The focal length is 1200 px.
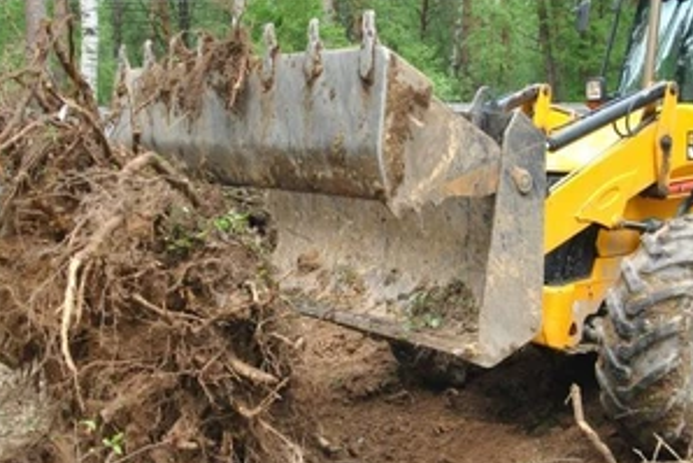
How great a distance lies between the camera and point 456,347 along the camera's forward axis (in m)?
5.28

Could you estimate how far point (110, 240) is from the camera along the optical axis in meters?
4.75

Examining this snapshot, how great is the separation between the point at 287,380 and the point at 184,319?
1.81 ft

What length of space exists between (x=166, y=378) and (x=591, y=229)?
250cm

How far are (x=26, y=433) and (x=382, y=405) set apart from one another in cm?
210

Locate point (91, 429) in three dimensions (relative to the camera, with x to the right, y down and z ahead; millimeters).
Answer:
(-1001, 777, 4688)

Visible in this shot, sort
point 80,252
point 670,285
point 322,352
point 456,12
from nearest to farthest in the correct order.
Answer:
point 80,252, point 670,285, point 322,352, point 456,12

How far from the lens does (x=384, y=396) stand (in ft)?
23.9

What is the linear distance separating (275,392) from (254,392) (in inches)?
3.7

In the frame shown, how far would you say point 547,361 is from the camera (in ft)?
23.0

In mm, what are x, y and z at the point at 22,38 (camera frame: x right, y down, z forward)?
(-1498, -889, 5585)

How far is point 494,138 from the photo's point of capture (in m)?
5.88

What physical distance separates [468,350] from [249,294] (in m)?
1.04

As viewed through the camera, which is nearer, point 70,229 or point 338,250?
point 70,229

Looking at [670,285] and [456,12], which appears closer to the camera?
[670,285]

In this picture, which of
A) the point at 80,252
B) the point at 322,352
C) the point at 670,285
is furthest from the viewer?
the point at 322,352

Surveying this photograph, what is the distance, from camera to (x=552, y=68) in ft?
107

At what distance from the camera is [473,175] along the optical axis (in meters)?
5.28

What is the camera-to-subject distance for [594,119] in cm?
605

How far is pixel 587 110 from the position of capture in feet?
26.2

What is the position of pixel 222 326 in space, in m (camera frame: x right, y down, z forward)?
(-0.50, 0.38, 4.82)

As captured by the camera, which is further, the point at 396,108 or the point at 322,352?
the point at 322,352

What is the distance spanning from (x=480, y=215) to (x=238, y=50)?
1.43m
